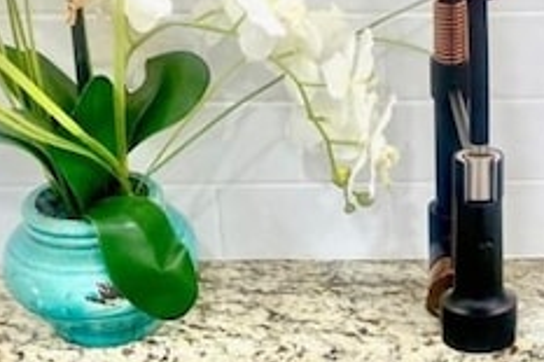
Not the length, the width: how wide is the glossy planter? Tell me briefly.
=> Measured across, the glossy planter comes to 12 centimetres.
